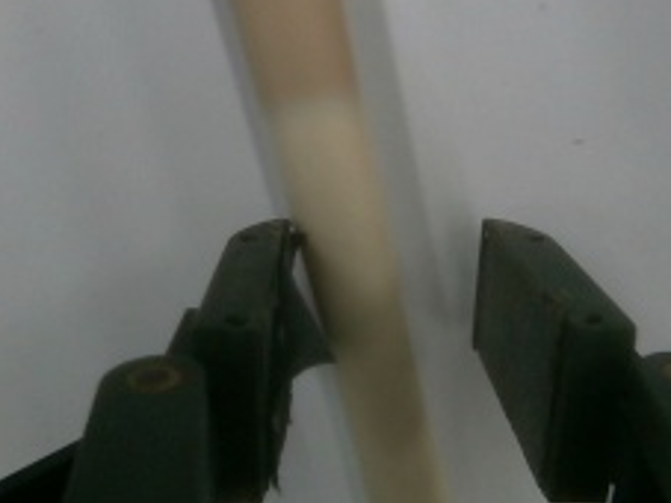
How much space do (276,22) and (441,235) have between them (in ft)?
0.172

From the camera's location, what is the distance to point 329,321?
0.114 m

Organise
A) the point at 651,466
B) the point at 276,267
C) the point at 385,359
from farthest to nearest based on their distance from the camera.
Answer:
the point at 385,359 → the point at 276,267 → the point at 651,466

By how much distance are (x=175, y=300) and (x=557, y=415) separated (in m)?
0.081

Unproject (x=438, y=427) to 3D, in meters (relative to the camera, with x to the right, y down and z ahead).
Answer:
(0.019, 0.033, 0.121)

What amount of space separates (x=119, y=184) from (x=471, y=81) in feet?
0.239

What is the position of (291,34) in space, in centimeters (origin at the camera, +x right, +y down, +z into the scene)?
(-0.8, -3.8, 11.2)

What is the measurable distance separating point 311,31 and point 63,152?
0.185 feet

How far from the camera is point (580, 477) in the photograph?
0.077m

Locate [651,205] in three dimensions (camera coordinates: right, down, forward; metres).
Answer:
(0.062, -0.009, 0.126)

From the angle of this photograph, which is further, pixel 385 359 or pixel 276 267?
pixel 385 359

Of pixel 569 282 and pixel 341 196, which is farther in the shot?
pixel 341 196

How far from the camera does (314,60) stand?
0.104 meters

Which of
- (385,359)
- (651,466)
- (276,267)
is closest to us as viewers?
(651,466)

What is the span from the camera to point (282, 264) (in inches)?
3.78

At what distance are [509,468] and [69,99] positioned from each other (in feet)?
0.386

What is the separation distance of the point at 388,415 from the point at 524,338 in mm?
39

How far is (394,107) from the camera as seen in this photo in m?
0.123

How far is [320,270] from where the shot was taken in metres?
0.110

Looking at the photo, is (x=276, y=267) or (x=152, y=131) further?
(x=152, y=131)

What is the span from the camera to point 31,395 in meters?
0.134

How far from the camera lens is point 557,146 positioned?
0.410ft

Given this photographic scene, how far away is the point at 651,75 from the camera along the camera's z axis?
122mm
